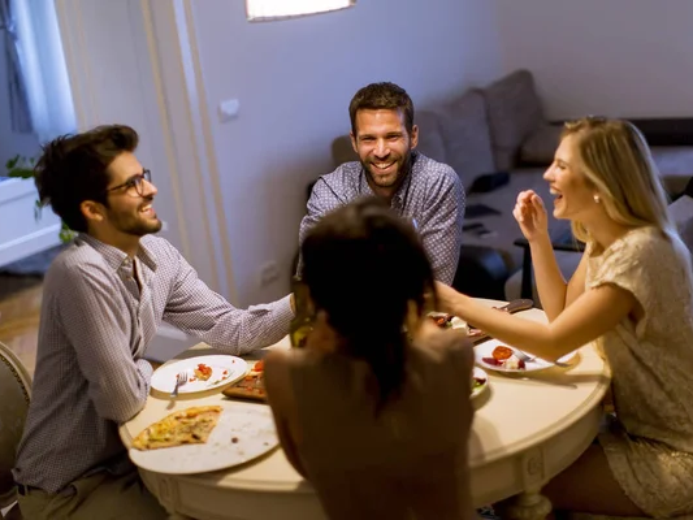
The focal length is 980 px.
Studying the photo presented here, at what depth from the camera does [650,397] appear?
216 cm

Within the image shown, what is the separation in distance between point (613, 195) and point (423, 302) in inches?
26.3

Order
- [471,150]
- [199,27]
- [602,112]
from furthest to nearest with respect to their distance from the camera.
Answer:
[602,112] → [471,150] → [199,27]

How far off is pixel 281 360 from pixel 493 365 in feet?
2.28

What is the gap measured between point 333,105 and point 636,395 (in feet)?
9.41

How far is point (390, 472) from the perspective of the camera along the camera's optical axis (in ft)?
5.42

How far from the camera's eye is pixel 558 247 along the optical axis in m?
3.90

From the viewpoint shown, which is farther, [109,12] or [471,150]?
[471,150]

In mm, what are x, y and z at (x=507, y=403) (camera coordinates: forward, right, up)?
(2102, 347, -309)

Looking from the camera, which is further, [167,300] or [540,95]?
[540,95]

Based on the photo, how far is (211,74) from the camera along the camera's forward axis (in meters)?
4.07

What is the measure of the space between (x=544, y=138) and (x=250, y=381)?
383 centimetres

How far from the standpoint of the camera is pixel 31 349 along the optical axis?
496cm

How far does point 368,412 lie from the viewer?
5.40 ft

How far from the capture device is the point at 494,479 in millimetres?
1941

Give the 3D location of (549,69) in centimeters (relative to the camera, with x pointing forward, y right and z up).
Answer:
(640, 133, 125)

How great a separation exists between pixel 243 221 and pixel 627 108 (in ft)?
9.97

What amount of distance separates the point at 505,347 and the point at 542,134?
3.69m

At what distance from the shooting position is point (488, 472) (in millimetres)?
1929

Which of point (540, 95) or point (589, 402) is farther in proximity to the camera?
point (540, 95)

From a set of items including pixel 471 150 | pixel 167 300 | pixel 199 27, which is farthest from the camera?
pixel 471 150

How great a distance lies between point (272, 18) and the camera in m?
2.52

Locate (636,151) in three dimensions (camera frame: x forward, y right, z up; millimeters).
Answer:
(2115, 628, 235)
